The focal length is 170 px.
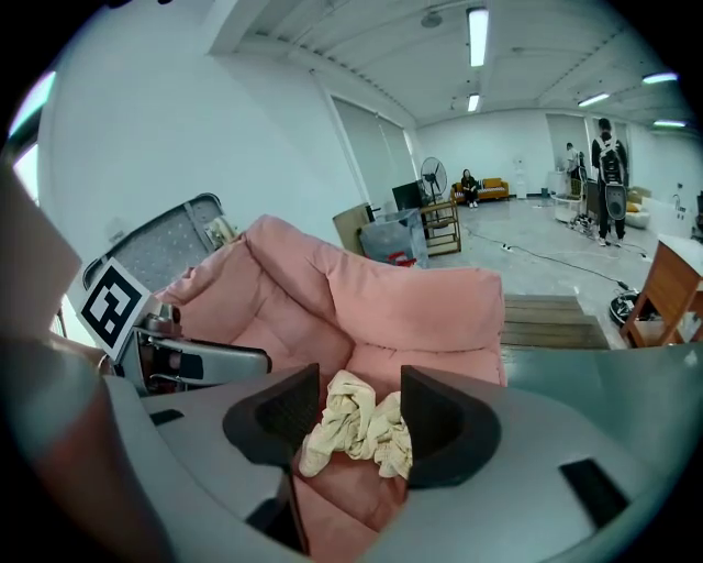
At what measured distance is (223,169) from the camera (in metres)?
0.706

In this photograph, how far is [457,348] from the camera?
314 millimetres

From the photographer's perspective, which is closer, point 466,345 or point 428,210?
point 466,345

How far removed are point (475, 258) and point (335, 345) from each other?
229.7 cm

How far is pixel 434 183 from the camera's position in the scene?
3.045m

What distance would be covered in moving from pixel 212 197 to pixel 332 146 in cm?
135.0

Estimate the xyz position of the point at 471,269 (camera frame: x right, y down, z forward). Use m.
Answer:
(0.247, -0.023, 0.306)

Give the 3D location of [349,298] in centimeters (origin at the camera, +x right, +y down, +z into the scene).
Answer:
(-1.1, 4.7, 43.7)

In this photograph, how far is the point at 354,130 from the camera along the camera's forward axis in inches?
76.32

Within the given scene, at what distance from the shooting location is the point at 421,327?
13.47 inches

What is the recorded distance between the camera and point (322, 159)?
51.67 inches

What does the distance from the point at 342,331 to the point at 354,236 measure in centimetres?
132.1

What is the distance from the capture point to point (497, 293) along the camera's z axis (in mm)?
277

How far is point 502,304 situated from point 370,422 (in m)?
0.365

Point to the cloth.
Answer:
(357,428)

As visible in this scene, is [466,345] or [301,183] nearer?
[466,345]

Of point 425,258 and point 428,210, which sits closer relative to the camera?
point 425,258

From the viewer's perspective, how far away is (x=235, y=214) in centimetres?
79.9
